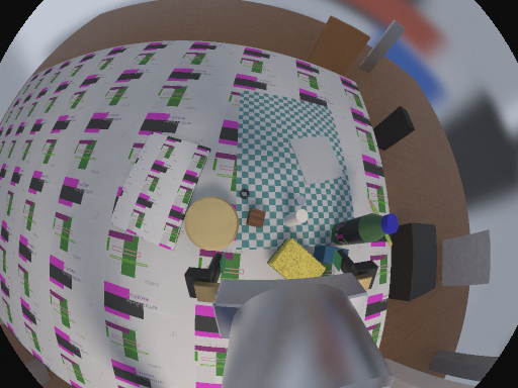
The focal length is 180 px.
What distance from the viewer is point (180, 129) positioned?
33.4 cm

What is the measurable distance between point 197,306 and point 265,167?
284mm

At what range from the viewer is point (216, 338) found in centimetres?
23.5

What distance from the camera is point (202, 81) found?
0.386 metres

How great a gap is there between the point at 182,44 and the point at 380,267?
88.9 centimetres

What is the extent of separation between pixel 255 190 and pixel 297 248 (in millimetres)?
128

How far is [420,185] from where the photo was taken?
1.473 m

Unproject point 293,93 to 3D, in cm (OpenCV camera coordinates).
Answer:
(9.6, -27.7, 43.8)

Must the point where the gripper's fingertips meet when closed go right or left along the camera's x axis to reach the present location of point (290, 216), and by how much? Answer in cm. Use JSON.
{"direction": "right", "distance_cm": 3.1}

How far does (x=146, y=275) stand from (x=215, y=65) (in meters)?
0.541

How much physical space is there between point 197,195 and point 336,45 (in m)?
1.731

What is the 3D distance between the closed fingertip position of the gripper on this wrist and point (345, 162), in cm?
33.8

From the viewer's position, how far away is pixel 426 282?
80.8cm

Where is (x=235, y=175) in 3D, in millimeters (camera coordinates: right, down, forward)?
(-44, -35, 331)

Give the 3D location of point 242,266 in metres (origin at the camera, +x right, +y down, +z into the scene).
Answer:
(-0.028, 0.121, 0.286)

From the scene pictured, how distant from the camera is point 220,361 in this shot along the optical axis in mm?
220

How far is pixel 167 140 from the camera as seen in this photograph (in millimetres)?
311

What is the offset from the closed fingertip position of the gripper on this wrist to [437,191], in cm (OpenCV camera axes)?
(238.6, -9.4, 142.8)

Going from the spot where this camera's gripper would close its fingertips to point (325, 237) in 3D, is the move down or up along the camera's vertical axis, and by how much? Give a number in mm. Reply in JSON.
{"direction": "down", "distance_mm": 25}

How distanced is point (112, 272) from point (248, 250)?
10.10 inches

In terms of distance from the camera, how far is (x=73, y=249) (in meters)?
0.210

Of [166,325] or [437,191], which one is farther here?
[437,191]

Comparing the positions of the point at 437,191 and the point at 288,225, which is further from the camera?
the point at 437,191

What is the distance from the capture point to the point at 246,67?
437 millimetres

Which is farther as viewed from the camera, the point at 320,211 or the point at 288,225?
the point at 320,211
